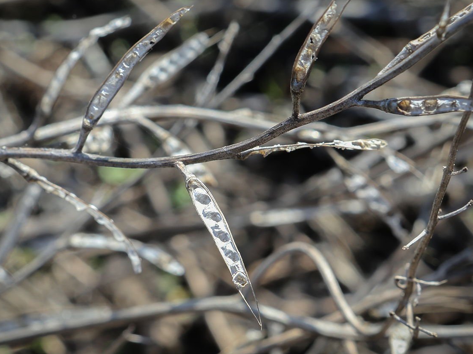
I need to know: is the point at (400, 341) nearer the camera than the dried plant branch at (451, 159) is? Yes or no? No
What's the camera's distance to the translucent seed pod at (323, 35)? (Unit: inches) 5.0 inches
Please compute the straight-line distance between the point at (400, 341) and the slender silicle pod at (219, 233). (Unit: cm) 8.4 centimeters
